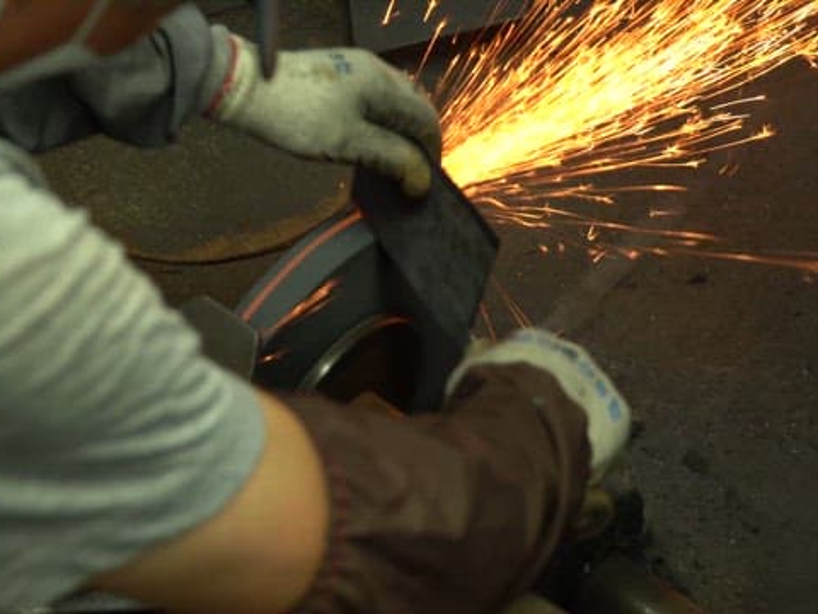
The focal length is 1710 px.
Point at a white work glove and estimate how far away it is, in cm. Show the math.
Pixel: (328, 108)
Endpoints: (208, 72), (440, 144)
Size in the image = √((440 − 208)² + (144 − 72)²) = 243 px
Physical size ≈ 16.0 cm
Distance from the camera = focal length × physical size ÷ size in the image = 1710 × 16.0 ÷ 243 = 112.6 cm
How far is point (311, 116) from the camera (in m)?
1.119
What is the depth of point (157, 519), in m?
0.818
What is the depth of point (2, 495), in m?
0.800
